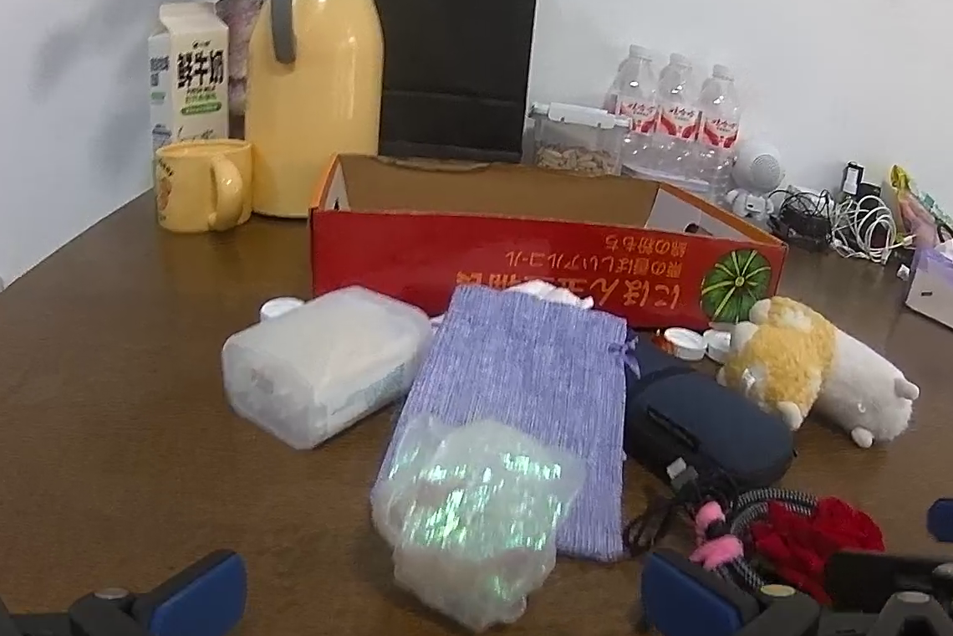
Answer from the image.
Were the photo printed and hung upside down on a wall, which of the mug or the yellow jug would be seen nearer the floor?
the yellow jug

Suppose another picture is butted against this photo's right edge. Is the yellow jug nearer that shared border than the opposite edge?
no

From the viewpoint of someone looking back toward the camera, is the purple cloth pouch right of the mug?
no

